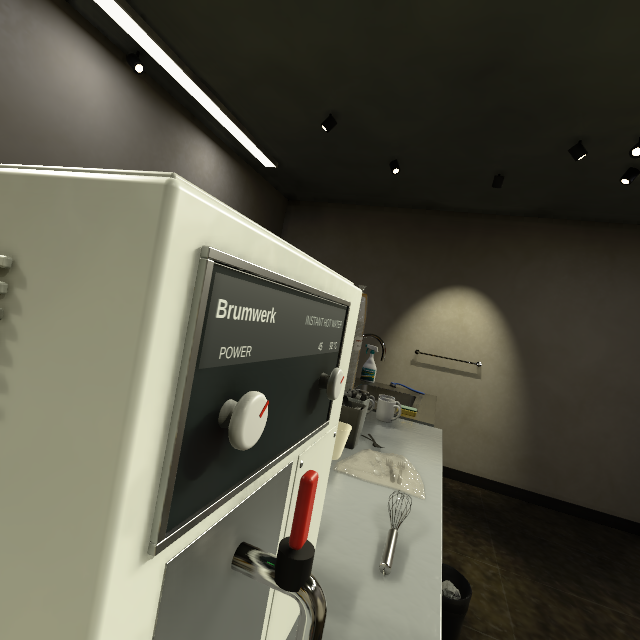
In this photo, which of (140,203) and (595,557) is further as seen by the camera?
(595,557)

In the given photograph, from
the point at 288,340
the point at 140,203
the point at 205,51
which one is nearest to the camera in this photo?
the point at 140,203

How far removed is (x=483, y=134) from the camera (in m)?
2.167

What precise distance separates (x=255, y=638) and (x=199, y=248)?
370mm

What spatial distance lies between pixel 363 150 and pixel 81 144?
1765 mm

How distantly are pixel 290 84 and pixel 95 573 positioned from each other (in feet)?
7.723

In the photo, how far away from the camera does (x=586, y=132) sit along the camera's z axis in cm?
197.3

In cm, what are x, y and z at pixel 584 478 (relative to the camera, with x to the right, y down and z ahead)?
(227.2, 136.2, 310.2)

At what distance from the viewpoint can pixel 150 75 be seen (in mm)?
2183

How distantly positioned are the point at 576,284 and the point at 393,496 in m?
3.203

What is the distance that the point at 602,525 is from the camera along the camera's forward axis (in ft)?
9.922

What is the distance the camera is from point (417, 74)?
69.52 inches

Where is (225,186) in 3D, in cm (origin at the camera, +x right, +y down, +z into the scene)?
(-79.8, -112.7, 304.8)

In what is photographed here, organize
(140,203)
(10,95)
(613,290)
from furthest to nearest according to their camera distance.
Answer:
(613,290), (10,95), (140,203)

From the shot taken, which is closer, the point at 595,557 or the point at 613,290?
the point at 595,557

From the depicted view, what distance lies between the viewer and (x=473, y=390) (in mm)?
3416

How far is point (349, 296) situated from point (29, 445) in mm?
336

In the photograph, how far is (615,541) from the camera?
9.134ft

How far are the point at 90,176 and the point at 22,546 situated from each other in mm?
175

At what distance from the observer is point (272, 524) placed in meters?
0.327

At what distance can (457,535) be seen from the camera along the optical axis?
2459mm

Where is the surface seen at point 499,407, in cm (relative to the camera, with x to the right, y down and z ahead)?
(166.0, 80.9, 333.9)

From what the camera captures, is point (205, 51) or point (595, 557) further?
point (595, 557)
